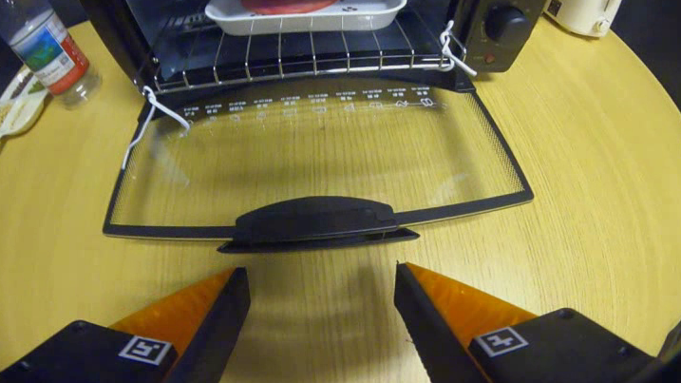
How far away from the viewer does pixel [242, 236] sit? 17.0 cm or so.
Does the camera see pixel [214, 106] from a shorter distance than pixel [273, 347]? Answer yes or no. No
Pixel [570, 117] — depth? Maybe 23.9 cm.
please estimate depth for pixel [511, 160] About 20.7 cm from the camera.
